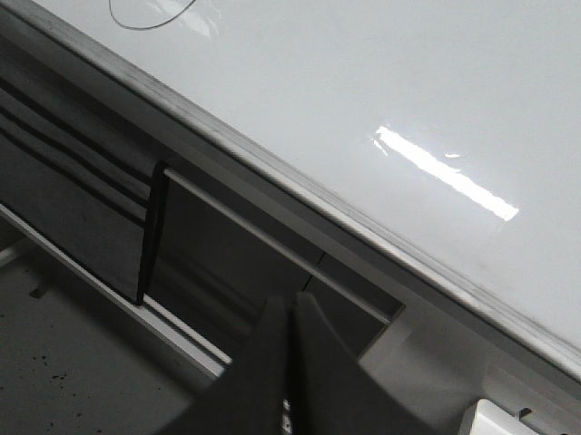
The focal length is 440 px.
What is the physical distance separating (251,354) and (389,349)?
414 mm

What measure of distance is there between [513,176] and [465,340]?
0.16 metres

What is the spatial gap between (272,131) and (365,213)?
10.6 cm

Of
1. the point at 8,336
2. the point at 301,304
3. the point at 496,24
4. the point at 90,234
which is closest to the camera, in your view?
the point at 301,304

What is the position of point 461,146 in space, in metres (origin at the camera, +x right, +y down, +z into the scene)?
(0.128, -0.047, 0.343)

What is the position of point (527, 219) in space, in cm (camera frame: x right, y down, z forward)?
(17.4, 0.9, 33.4)

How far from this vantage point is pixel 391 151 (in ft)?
1.17

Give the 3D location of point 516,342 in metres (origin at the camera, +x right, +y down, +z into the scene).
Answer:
(0.169, 0.102, 0.342)

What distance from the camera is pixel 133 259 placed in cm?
62.0

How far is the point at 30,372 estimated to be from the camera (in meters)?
0.99

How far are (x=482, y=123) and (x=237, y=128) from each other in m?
0.20

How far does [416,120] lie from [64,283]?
108.8cm

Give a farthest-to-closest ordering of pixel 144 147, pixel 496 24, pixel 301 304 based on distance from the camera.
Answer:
pixel 144 147 → pixel 496 24 → pixel 301 304

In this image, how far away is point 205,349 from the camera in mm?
669

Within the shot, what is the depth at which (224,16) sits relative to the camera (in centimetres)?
39.0

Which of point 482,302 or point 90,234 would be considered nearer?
point 482,302

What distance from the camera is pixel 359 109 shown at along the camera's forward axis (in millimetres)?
362

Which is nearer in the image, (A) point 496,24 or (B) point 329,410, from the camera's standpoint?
(B) point 329,410

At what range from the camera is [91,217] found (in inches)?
24.40

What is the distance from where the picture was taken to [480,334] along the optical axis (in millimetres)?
390

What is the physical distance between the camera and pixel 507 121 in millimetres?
332

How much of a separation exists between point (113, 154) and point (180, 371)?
72.4 centimetres
